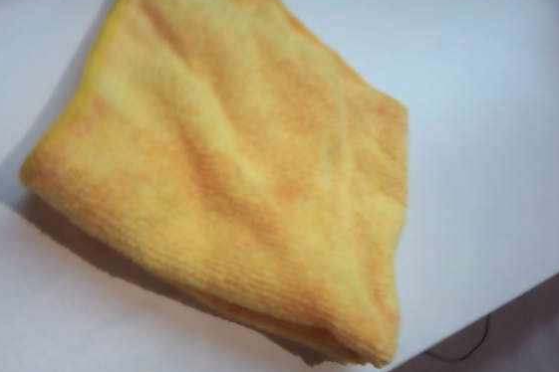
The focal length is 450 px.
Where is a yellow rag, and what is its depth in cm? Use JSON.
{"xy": [218, 146], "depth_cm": 16.9}
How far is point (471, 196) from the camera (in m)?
0.330
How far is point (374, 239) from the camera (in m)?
0.210
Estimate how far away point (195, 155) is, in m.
0.163
